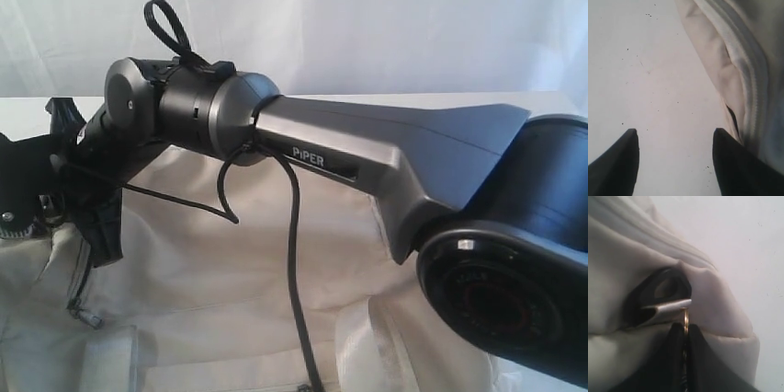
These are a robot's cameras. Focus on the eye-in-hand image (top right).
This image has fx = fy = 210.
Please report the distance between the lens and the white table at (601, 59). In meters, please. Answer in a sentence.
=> The distance between the lens and the white table at (601, 59) is 0.30 m.
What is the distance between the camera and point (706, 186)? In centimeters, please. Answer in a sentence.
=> Seen from the camera, point (706, 186) lies at a depth of 28 cm.
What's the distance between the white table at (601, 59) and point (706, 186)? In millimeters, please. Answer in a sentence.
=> In the real scene, the white table at (601, 59) and point (706, 186) are separated by 227 mm, point to point.
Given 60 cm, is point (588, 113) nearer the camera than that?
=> Yes.
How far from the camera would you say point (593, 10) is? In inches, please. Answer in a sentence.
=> Seen from the camera, point (593, 10) lies at a depth of 12 in.
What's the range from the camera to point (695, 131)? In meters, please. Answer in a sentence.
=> Relative to the camera, point (695, 131) sits at a depth of 0.28 m.
